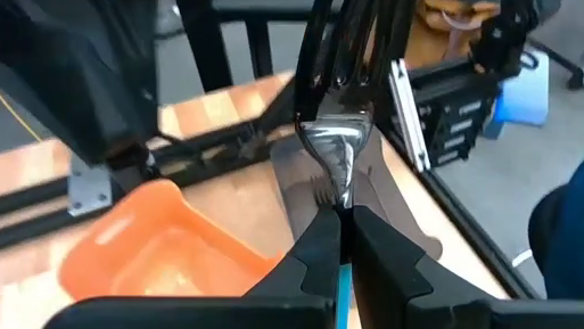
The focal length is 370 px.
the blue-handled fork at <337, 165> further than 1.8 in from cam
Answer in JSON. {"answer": true}
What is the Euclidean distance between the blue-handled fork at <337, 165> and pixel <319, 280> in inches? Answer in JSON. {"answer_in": 1.9}
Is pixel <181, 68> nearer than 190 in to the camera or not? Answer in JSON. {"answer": true}
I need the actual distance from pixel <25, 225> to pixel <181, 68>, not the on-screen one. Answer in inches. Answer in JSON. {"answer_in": 65.0}
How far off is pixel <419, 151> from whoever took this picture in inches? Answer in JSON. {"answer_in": 19.9}
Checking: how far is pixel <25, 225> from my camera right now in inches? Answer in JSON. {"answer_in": 18.5}
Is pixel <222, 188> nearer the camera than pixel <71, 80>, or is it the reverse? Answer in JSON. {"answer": "pixel <71, 80>"}
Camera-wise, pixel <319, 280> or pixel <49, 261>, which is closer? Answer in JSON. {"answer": "pixel <319, 280>"}
